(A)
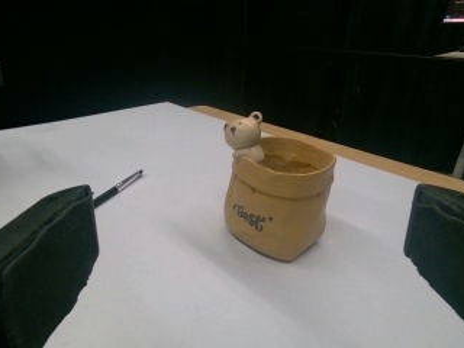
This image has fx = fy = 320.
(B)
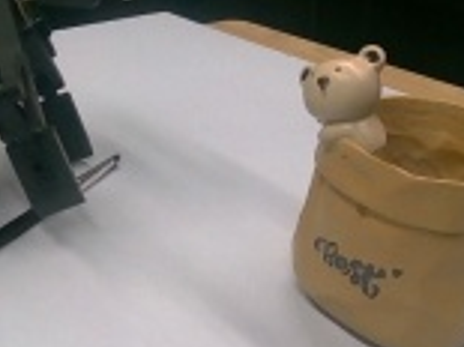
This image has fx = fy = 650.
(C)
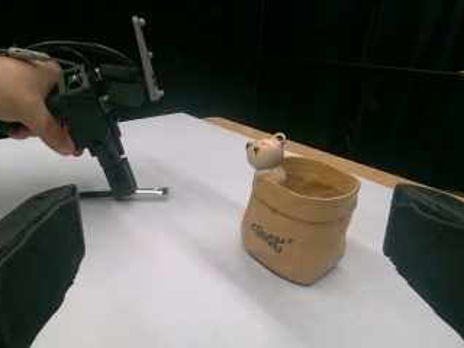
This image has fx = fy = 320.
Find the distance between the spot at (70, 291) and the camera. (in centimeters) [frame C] The camera is 22.2 cm from the spot at (70, 291).
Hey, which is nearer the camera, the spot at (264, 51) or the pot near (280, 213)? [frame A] The pot near (280, 213) is closer.
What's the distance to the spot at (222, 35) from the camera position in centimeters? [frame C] 151.9 cm.
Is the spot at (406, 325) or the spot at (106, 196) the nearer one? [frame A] That would be the spot at (406, 325).
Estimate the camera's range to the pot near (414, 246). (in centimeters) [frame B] The camera is 22.3 cm from the pot near (414, 246).
